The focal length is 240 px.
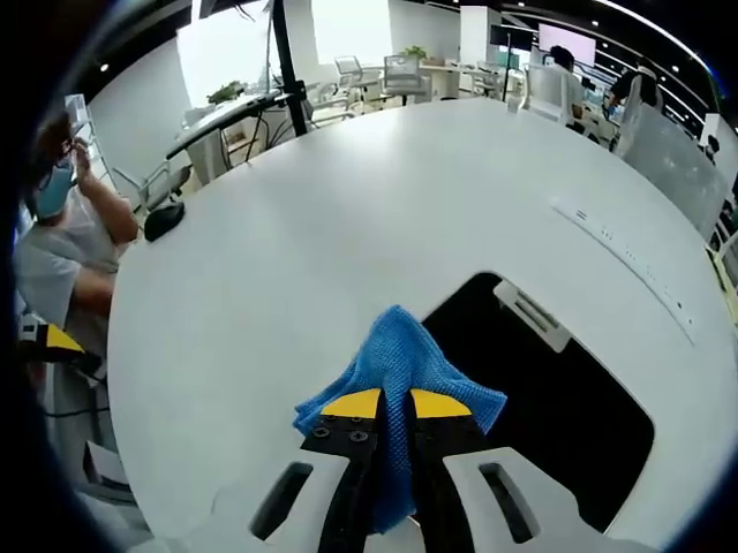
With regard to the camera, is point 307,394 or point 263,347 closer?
point 307,394

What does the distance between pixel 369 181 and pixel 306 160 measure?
14.5 cm

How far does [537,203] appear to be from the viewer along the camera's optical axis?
0.249 meters

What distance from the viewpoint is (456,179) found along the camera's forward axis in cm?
28.0

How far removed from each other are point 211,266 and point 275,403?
0.172m

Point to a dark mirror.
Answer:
(542,404)

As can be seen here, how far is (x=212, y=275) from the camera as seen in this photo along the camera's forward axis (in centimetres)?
21.1

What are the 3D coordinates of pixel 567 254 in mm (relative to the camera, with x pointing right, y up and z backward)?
(192, 29, -198)

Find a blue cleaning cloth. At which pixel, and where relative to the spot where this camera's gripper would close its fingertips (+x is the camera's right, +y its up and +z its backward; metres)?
(397,364), offset (-0.004, 0.013, 0.008)

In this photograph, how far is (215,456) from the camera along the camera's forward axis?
0.109 metres

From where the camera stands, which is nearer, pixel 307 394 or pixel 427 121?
pixel 307 394

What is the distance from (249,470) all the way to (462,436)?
14.2 cm

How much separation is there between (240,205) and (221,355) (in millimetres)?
222

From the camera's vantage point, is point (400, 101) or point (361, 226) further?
point (400, 101)

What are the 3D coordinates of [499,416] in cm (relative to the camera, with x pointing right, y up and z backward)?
(7.2, -8.2, -11.9)

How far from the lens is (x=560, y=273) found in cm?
18.4

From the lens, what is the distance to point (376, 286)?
7.47 inches

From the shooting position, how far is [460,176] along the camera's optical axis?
0.283m

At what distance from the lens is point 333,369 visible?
15.2cm
